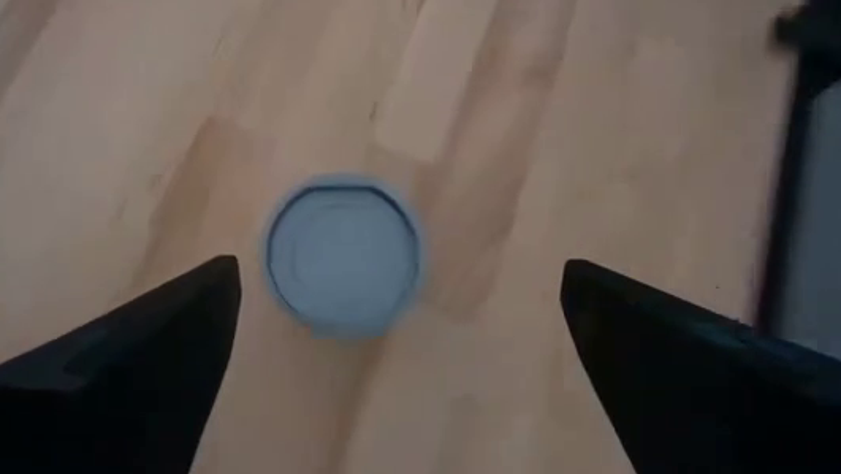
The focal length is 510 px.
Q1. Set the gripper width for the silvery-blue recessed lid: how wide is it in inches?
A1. 2.6 in

